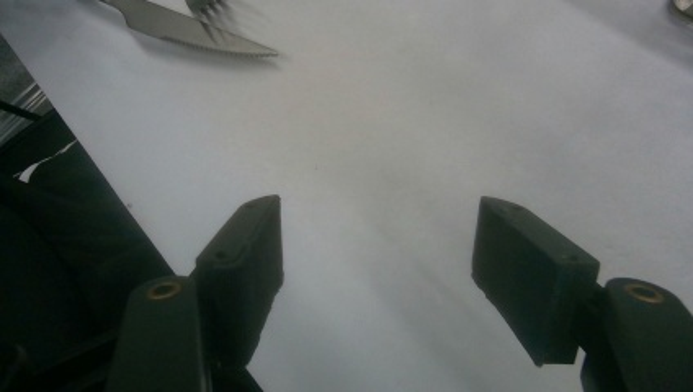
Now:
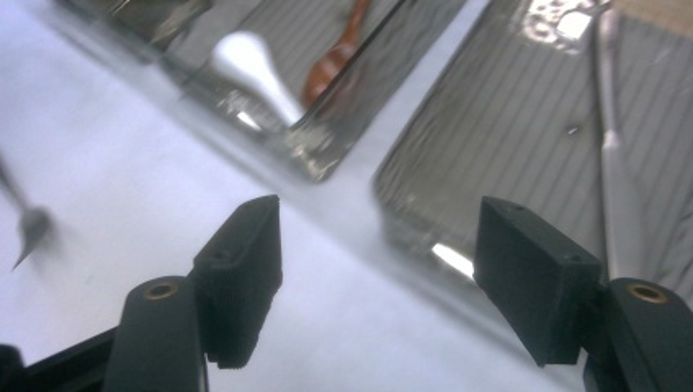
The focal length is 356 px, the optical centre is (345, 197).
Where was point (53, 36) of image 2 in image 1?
out of view
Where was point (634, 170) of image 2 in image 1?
out of view
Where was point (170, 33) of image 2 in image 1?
out of view
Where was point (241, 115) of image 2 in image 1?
out of view
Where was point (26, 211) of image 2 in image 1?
out of view
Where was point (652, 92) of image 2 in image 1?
out of view
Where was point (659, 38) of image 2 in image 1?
out of view
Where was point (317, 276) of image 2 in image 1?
[571, 58]
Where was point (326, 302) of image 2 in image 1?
[584, 88]
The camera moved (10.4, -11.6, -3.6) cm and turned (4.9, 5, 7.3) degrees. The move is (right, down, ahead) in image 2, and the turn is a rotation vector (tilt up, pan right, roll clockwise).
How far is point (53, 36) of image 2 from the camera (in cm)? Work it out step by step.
Match in image 1: out of view, so can't triangulate
Depth ≈ 32.2 cm
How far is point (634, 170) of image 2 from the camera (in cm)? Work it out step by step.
Match in image 1: out of view, so can't triangulate
Depth ≈ 22.1 cm
